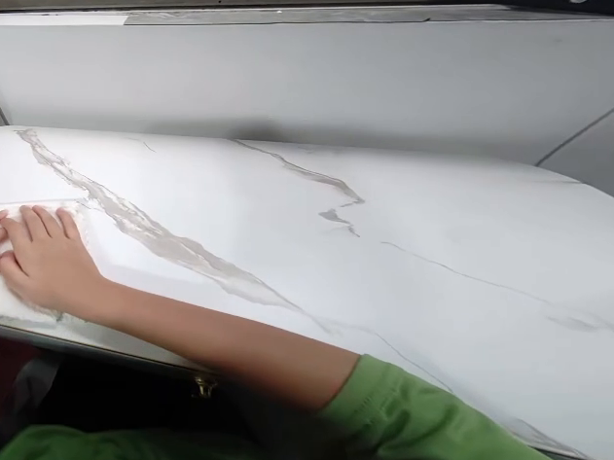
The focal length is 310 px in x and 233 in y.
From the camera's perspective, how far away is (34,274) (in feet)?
0.727

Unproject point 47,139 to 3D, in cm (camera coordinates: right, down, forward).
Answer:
(-31.2, -17.5, 38.0)

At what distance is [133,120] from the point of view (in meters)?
0.457

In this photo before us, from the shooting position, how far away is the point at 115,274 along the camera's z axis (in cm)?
30.0

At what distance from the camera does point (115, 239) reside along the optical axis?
0.329m

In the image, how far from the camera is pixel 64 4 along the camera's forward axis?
1.131 ft

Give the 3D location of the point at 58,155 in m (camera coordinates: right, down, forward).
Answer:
(-0.281, -0.133, 0.370)

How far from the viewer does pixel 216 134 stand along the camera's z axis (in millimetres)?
519

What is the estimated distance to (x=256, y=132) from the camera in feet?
1.773

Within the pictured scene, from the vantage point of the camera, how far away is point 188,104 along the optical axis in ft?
1.519

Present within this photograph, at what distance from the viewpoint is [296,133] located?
56.0 cm

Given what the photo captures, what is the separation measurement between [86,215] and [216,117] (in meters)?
0.287

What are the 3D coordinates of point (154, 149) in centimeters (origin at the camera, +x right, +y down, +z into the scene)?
(-16.3, -14.8, 45.3)

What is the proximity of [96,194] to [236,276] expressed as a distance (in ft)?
0.625

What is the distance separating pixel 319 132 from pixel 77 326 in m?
0.481
